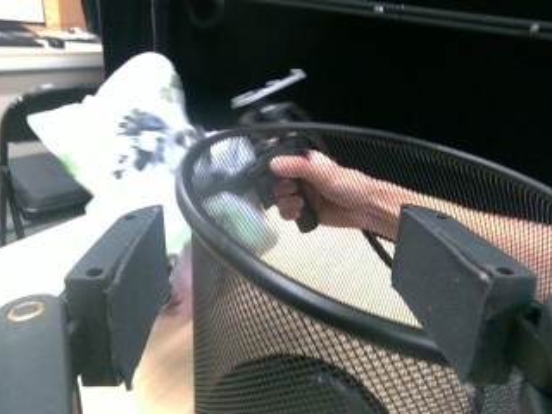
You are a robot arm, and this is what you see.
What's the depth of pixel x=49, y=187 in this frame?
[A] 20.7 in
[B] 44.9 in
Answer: B
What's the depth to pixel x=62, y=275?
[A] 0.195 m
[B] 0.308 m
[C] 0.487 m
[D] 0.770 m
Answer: C
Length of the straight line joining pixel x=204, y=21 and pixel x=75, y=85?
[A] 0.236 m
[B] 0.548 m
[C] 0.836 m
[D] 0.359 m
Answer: C
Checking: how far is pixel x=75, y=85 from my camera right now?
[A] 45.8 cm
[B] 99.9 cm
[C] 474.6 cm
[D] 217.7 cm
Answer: B
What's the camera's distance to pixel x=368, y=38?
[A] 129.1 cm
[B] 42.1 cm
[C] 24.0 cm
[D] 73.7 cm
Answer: A
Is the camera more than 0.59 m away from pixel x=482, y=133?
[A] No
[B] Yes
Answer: B
